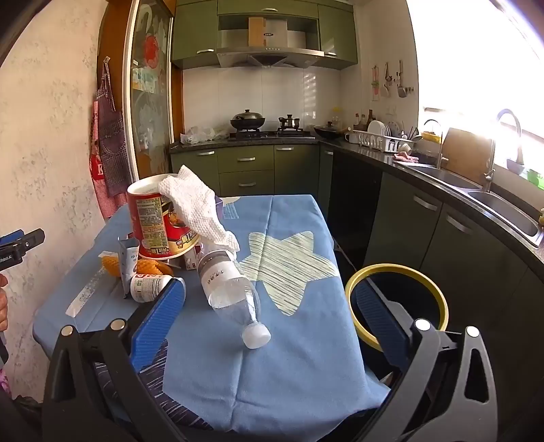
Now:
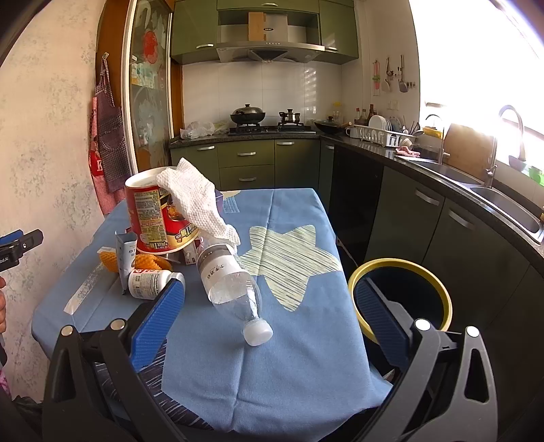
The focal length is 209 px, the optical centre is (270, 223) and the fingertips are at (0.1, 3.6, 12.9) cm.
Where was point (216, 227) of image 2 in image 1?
[216, 233]
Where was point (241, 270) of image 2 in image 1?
[240, 276]
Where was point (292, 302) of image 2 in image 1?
[290, 306]
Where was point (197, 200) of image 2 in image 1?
[197, 208]
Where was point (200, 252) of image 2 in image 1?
[201, 258]
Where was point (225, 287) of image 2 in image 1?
[224, 292]
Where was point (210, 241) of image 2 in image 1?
[210, 248]
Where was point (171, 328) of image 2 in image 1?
[171, 329]
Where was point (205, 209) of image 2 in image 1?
[205, 216]
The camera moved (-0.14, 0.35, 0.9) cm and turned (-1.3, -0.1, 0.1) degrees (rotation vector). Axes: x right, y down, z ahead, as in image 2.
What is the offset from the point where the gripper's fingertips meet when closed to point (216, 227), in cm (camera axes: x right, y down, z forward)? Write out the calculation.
Match in image 1: (216, 233)
Lens distortion: small
Corrected for the turn = (216, 233) rotated by (1.3, 0.1, -0.1) degrees = (216, 228)
Parallax in y = 228 - 227 = 1 px, too small to triangulate
Depth by eye ≈ 31.9 cm
Right of the camera ≈ -8.4 cm
Down from the camera ≈ 0.6 cm
Offset = (right, down, depth) - fingertips = (-8.4, 0.6, 31.9) - (0.1, 3.6, 12.9) = (-8.5, -3.0, 19.0) cm
Between the fingers? no
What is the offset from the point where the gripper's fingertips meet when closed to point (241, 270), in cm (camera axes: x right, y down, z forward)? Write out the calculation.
Match in image 1: (240, 276)
Lens distortion: small
Corrected for the turn = (240, 276) rotated by (1.3, 0.1, -0.1) degrees = (241, 271)
Parallax in y = 271 - 270 = 1 px, too small to triangulate
Depth by eye ≈ 26.7 cm
Right of the camera ≈ -3.8 cm
Down from the camera ≈ 6.2 cm
Offset = (right, down, depth) - fingertips = (-3.8, 6.2, 26.7) - (0.1, 3.6, 12.9) = (-3.9, 2.6, 13.8) cm
Between the fingers? no
